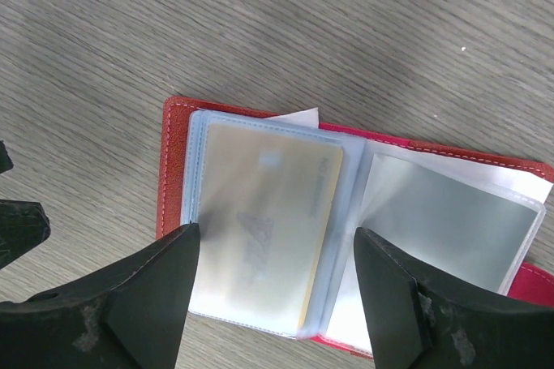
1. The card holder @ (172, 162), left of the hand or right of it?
Left.
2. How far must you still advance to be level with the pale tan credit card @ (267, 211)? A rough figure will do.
Approximately 6 millimeters.
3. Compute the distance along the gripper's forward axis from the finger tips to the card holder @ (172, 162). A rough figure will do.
Approximately 29 millimeters.
